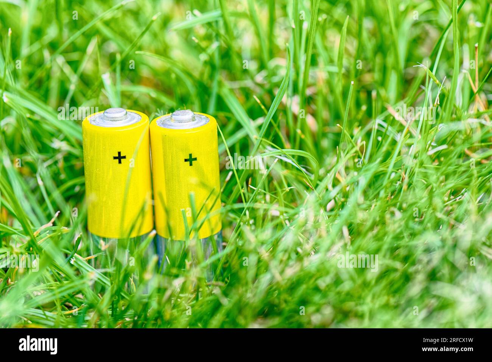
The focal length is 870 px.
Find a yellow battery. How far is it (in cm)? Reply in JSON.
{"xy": [117, 173], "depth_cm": 18.4}
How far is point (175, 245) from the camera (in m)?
0.187
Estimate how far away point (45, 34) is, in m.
0.242
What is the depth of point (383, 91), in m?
0.228
